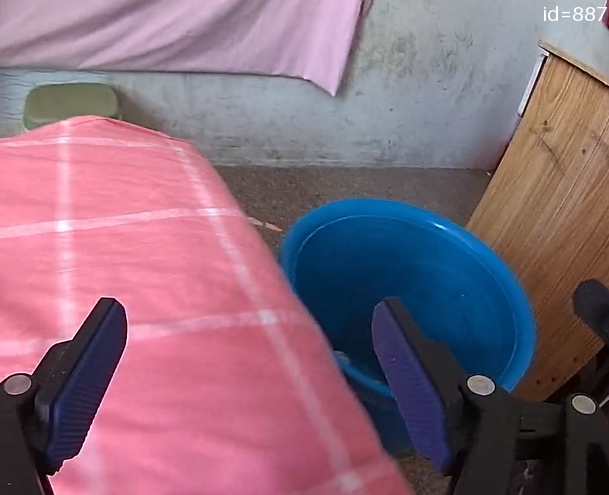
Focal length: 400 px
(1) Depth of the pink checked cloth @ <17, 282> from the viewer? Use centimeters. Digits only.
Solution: 18.2
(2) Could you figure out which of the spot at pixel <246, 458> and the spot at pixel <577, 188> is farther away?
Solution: spot at pixel <577, 188>
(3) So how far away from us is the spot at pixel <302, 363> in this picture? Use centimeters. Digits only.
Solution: 20.3
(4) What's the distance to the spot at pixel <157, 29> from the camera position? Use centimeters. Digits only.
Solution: 83.6
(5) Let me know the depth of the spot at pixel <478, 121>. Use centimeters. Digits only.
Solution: 168.2
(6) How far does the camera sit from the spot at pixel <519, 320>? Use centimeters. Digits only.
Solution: 36.5
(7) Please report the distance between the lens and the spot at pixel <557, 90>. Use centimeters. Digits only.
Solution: 56.5
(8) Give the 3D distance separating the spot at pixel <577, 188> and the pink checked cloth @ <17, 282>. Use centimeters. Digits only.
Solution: 75.5
